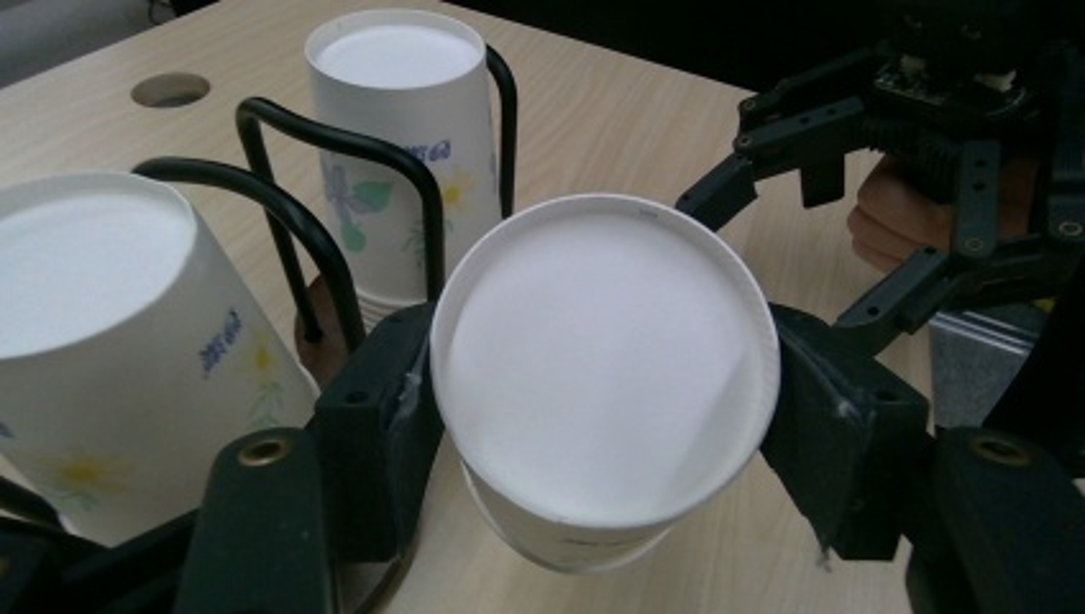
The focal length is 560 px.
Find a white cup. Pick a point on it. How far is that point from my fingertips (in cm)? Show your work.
Where the fingertips would meet: pixel (590, 344), depth ~ 11.4 cm
White cup: pixel (605, 351), depth ~ 8.6 cm
Forward = object depth - fingertip depth = 8.6 - 11.4 = -2.8 cm
Right of the fingertips ~ 0.0 cm
Down from the fingertips ~ -0.1 cm
Distance = sqrt(forward**2 + right**2 + down**2) = sqrt((-2.8)**2 + 0.0**2 + (-0.1)**2) = 2.8 cm
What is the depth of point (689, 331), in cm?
8.7
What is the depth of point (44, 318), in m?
0.096
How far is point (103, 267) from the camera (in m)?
0.104
